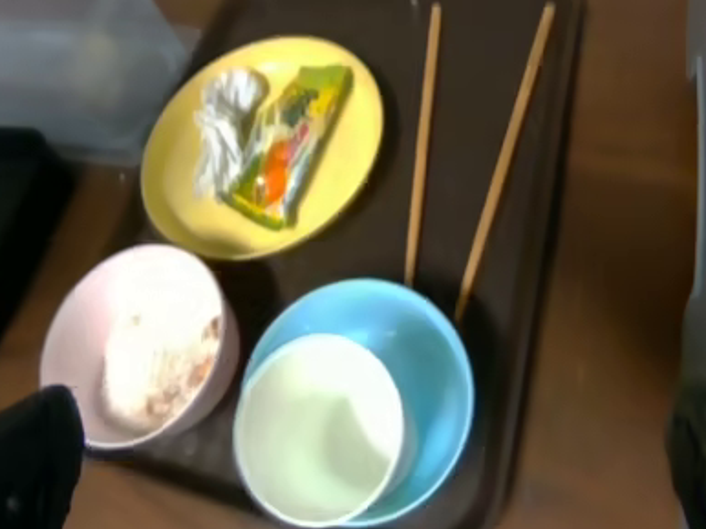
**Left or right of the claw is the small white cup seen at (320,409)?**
Going by the photo, left.

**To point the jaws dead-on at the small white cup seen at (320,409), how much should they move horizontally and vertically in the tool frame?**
Move the gripper 2.0 cm to the left and 12.3 cm down.

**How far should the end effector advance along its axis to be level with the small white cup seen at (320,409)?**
Roughly 14.1 cm ahead of the tips.

